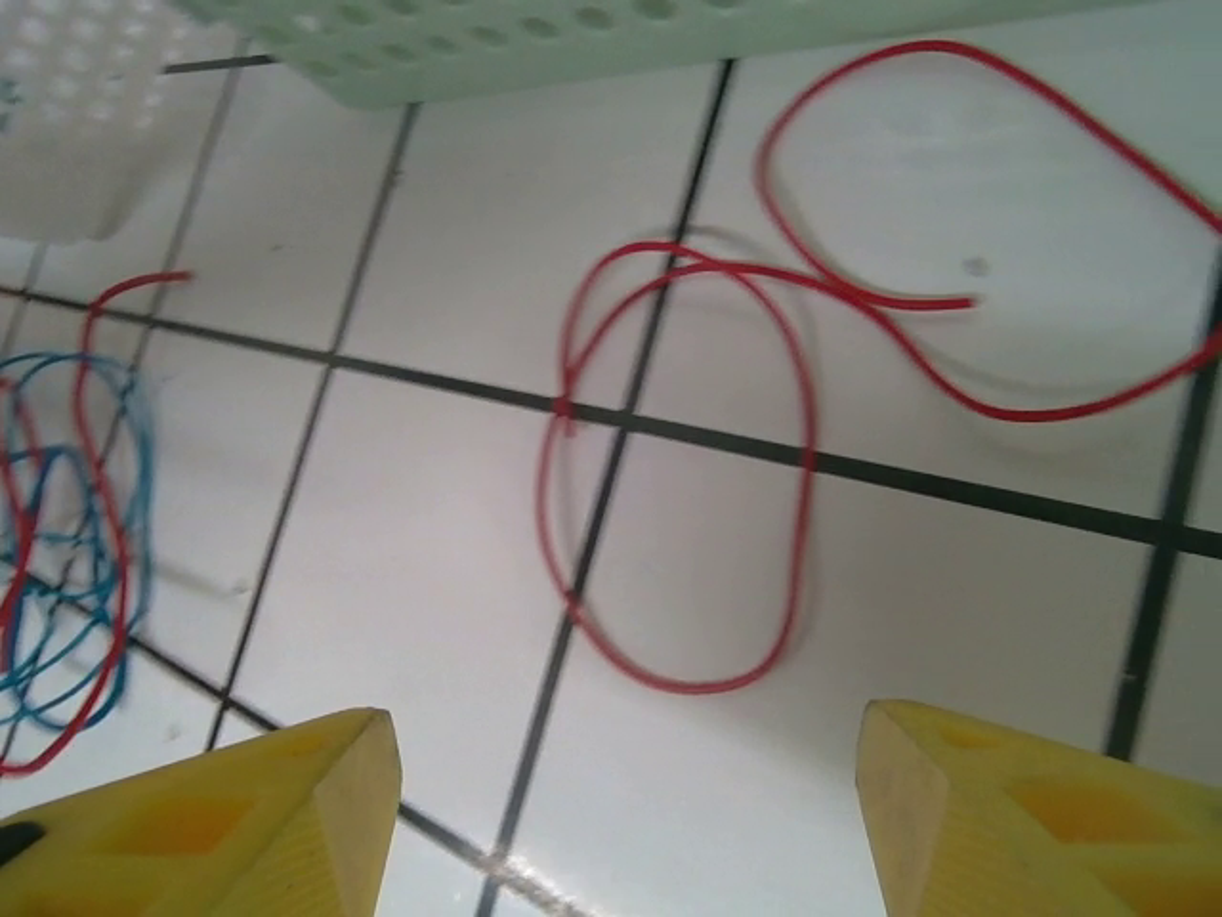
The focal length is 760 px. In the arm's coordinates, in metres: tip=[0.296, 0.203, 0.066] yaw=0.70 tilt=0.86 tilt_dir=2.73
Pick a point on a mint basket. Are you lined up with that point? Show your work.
Mint basket: pixel (533, 50)
Spot straight below the gripper: (763, 724)
Gap right in the image ≈ -0.037 m
Gap up in the image ≈ 0.153 m
Image right, in the arm's axes = (cos(yaw), sin(yaw)) = (cos(0.70), sin(0.70)) = (0.765, 0.644)
Image up, in the arm's axes = (-sin(yaw), cos(yaw)) = (-0.644, 0.765)
Move = gap right · image right + gap up · image up = -0.037 · (0.765, 0.644) + 0.153 · (-0.644, 0.765) = (-0.127, 0.093) m
New position = tip + move = (0.296, 0.203) + (-0.127, 0.093) = (0.169, 0.296) m
Length of the move = √((-0.127)² + 0.093²) = 0.157 m
Lined up (within 0.02 m)? 0.157 ≥ 0.02, so no
